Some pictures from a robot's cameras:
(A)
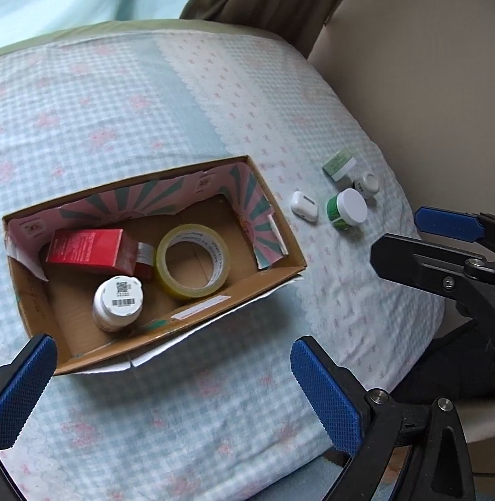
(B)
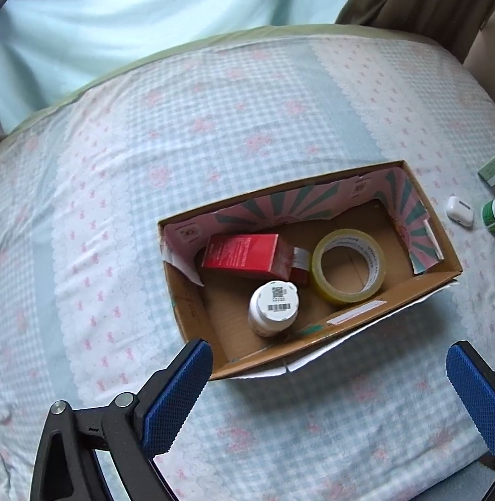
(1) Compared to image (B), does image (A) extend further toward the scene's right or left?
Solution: right
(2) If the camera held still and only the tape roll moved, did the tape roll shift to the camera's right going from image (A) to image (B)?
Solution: yes
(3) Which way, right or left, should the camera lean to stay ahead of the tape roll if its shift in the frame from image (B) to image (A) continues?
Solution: left
